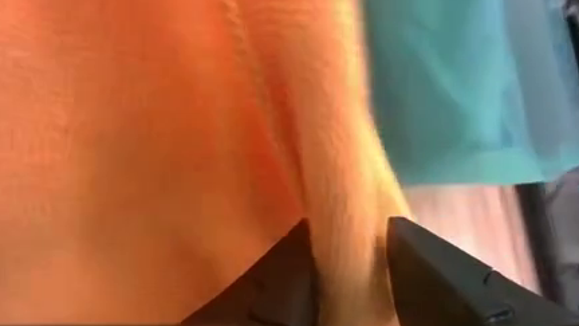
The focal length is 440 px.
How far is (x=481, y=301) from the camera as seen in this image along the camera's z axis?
2.47 inches

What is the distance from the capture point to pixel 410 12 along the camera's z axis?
19.4 centimetres

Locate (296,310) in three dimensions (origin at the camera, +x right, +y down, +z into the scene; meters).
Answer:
(0.001, 0.022, 0.066)

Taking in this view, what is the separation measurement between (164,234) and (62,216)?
0.03 metres

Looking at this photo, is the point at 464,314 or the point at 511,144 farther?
the point at 511,144

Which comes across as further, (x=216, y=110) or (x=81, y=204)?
(x=216, y=110)

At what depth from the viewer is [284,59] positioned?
10.3 cm

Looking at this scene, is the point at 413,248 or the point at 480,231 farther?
the point at 480,231

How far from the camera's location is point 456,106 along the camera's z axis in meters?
0.18

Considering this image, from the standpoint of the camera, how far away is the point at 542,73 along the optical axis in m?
0.32

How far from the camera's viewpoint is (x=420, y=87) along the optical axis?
0.19 metres

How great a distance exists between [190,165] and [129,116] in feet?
0.07

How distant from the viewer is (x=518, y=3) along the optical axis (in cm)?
32.5

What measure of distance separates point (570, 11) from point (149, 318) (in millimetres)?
3132

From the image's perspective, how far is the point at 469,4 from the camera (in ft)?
0.60

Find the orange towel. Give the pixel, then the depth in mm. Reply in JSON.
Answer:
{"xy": [347, 204], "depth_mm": 93}

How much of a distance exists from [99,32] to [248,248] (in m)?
0.07

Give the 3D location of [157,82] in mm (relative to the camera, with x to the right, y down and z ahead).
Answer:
(-37, -23, 126)
